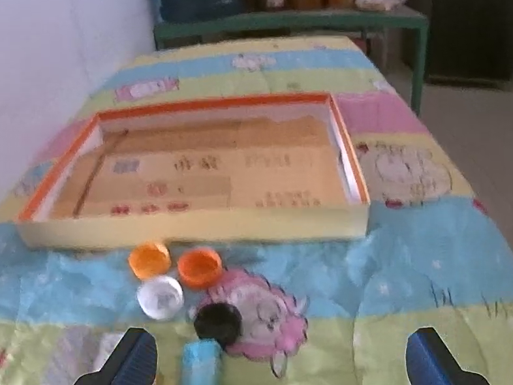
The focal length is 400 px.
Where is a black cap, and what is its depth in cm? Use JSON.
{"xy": [217, 322], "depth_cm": 24.3}
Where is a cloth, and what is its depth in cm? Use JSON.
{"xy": [421, 302], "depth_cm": 26.0}
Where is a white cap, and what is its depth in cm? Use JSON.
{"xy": [160, 297], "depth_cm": 26.7}
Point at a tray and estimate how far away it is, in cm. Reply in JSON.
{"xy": [194, 230], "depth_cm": 30.2}
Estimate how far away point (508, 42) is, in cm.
189.8
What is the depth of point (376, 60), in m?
2.194
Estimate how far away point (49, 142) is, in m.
0.500
